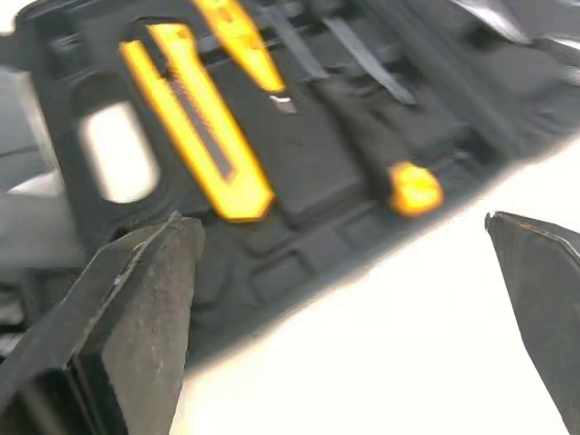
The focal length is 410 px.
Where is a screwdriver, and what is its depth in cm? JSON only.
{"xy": [159, 55], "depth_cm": 22.1}
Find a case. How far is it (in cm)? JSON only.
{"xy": [497, 102], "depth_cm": 19.7}
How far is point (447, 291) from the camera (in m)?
0.178
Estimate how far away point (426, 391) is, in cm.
16.0
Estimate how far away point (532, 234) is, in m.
0.081
